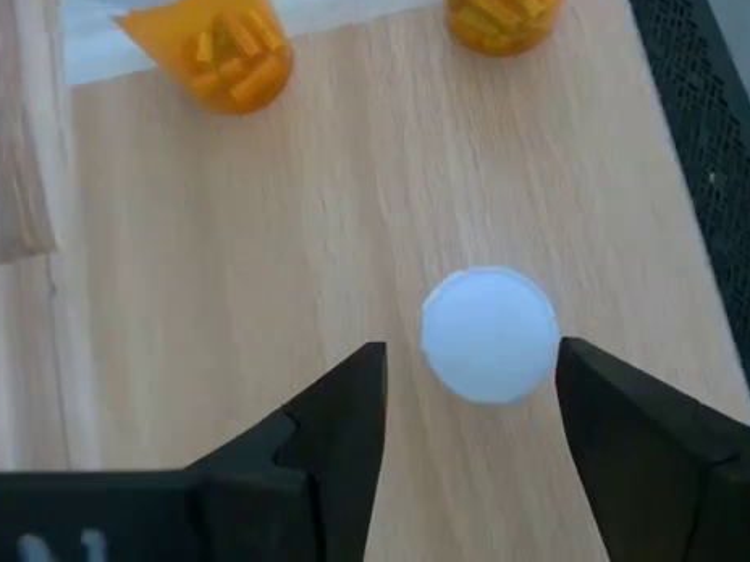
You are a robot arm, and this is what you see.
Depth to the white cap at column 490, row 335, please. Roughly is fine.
Looks like 10 centimetres.
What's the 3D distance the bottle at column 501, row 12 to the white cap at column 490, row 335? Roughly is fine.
That's roughly 11 centimetres.
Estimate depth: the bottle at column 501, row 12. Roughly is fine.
It's roughly 16 centimetres from the lens.
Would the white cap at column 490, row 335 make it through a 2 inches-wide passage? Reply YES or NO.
YES
